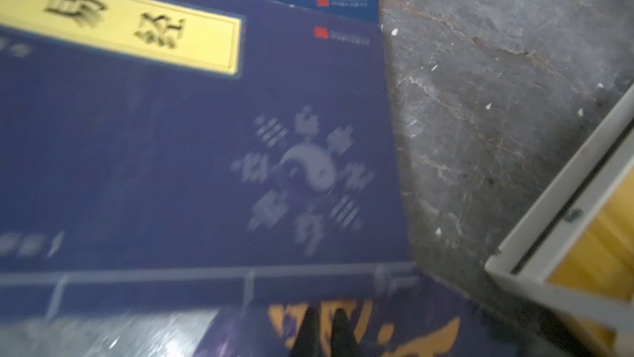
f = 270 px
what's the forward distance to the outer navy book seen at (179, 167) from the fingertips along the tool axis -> Around 37 millimeters to go.
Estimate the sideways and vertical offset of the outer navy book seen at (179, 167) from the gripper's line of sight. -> Move the gripper 63 millimeters to the left and 38 millimeters up.
